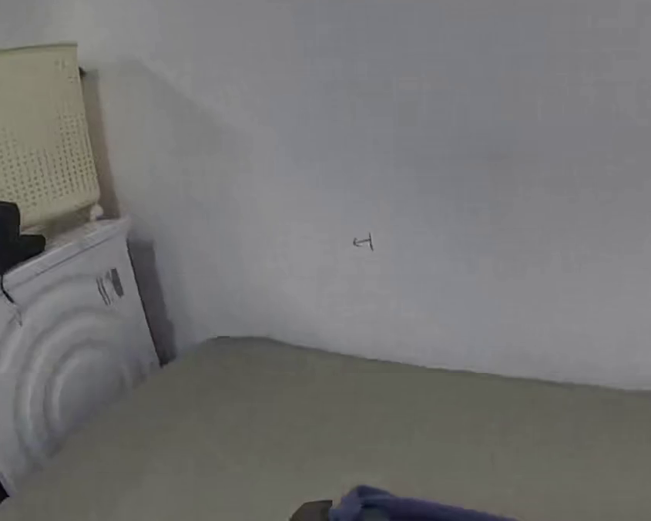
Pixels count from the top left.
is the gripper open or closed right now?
Can't tell, the gripper's jaws aren't clearly visible in this view.
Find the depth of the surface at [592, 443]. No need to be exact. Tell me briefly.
Its depth is about 62 centimeters.
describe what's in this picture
A flat olive-green surface that looks like a bed sits against a plain pale wall with a small dark mark on it, with a white appliance-like box with circular ridges and a cream perforated basket on top at the left, and some bluish-purple fabric next to something dark at the bottom edge.
